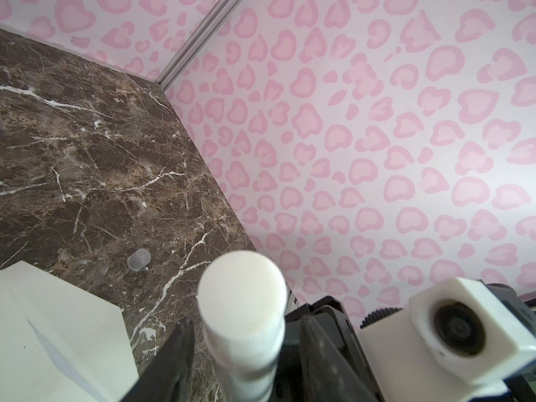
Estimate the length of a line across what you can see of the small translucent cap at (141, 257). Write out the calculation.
Actual size ~ 3.7 cm
Opposite edges: (129, 267), (149, 252)
Size in pixels = sqrt((149 - 129)**2 + (267 - 252)**2) = 25 px
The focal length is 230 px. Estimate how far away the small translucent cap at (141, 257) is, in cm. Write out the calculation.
Depth = focal length * actual size / size in pixels = 230 * 3.7 / 25 = 34.0 cm
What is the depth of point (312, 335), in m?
0.080
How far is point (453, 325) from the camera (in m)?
0.108
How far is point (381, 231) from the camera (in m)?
0.624
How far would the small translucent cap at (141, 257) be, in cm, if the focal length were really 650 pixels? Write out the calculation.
Depth = focal length * actual size / size in pixels = 650 * 3.7 / 25 = 96.2 cm
